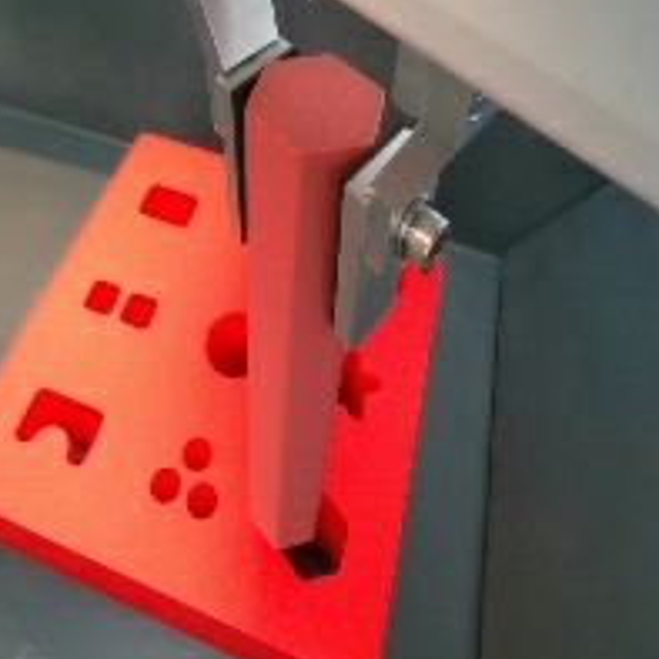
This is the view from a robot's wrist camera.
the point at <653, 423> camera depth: 27.8 centimeters
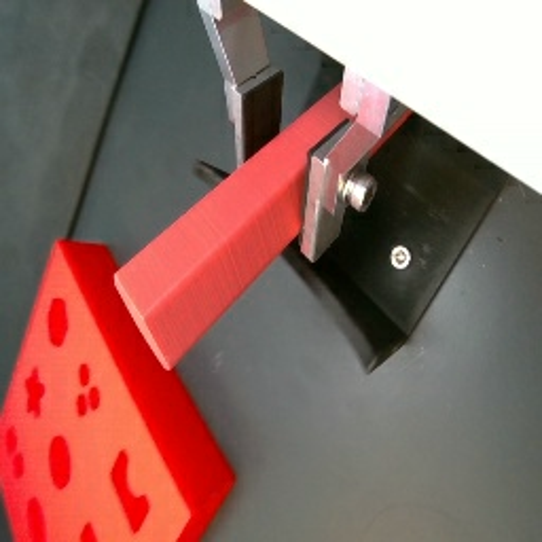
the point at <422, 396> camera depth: 18.6 centimeters
